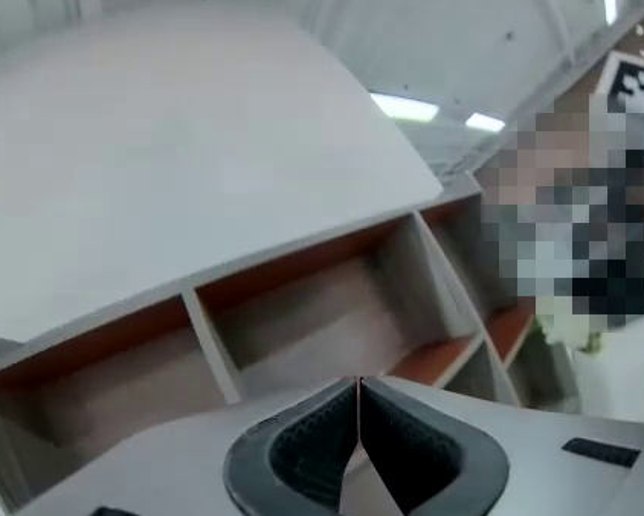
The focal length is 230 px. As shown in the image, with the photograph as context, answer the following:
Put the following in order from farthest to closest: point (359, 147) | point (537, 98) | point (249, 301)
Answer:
point (537, 98) → point (359, 147) → point (249, 301)

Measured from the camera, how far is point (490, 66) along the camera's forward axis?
6.766 feet

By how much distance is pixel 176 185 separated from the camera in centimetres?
37.0

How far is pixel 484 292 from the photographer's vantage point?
0.49 metres

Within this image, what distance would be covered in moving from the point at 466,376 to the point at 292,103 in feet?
2.42

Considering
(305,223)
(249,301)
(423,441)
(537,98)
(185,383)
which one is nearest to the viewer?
(423,441)

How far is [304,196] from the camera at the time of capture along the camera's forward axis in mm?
438

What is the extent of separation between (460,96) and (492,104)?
42.01 inches

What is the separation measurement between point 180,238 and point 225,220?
0.249 feet

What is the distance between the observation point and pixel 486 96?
266.3 cm

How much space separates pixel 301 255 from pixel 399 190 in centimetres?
38.1

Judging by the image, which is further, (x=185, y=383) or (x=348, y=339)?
(x=348, y=339)

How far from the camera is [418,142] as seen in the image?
10.682 feet

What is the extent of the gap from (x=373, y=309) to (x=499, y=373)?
23.2cm

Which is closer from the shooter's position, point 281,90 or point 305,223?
point 305,223

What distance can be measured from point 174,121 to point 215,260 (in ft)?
1.14

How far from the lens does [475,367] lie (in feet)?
0.98

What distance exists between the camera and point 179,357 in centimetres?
26.6

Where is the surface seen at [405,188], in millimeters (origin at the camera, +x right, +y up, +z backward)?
(208, 178, -545)

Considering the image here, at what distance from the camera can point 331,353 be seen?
0.34 meters

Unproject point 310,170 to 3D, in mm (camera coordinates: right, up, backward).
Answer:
(-26, 185, -471)

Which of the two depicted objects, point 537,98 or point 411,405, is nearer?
point 411,405

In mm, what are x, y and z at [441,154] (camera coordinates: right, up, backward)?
(2284, 2042, -3903)
